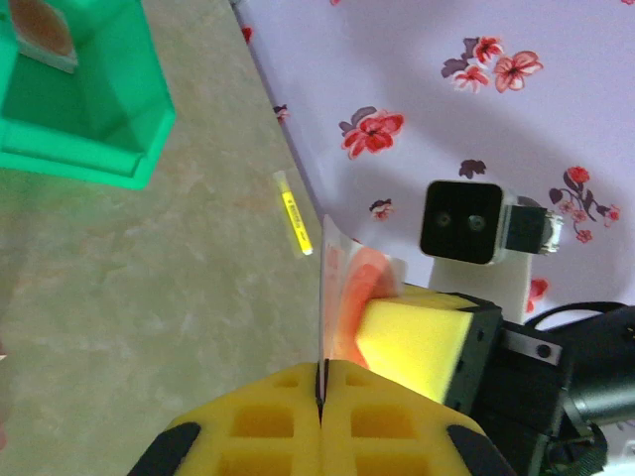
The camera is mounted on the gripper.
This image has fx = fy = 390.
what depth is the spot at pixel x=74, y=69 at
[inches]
12.8 in.

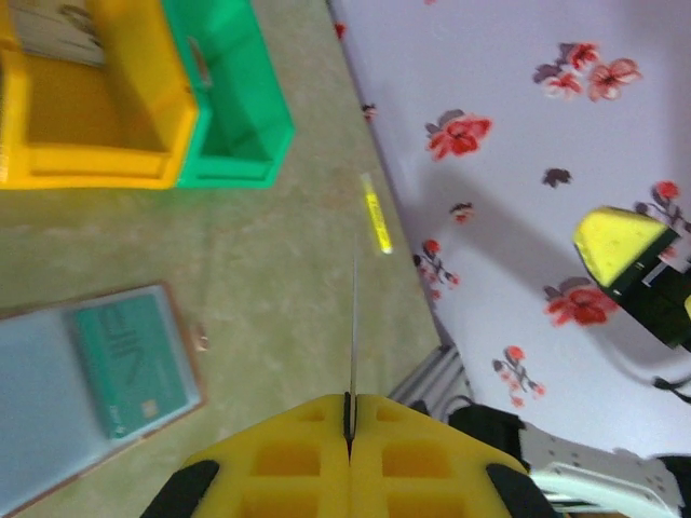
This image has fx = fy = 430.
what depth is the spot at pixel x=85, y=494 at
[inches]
9.9 in.

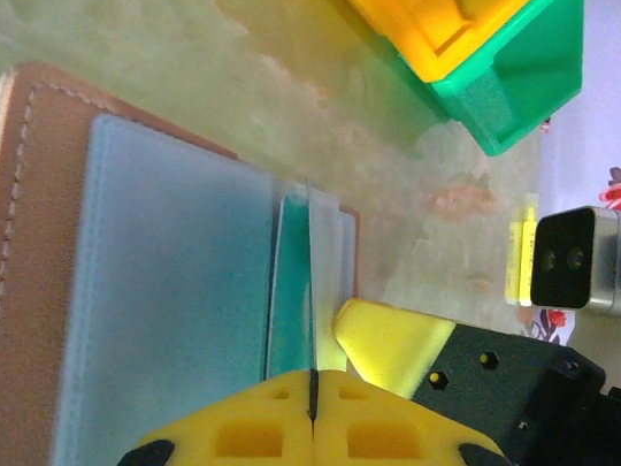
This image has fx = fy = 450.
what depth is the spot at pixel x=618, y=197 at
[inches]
24.8 in.

